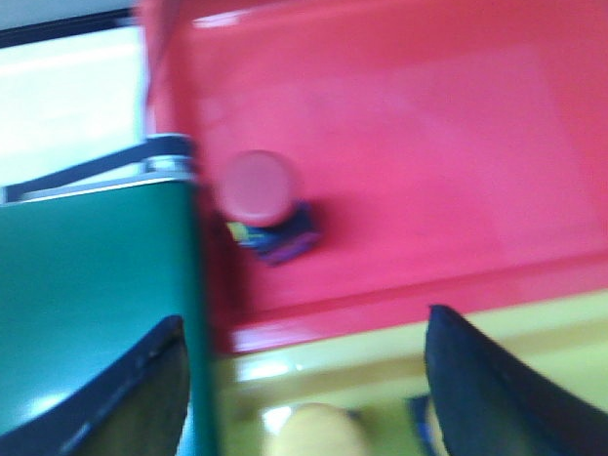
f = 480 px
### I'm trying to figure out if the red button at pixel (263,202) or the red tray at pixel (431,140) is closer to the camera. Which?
the red button

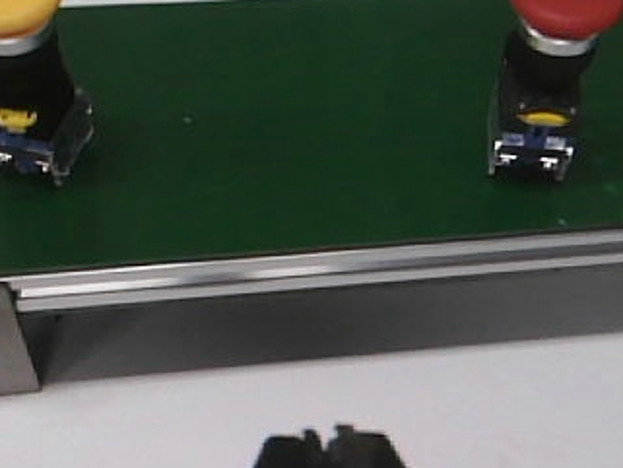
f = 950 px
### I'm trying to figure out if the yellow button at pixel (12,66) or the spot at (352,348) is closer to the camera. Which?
the yellow button at pixel (12,66)

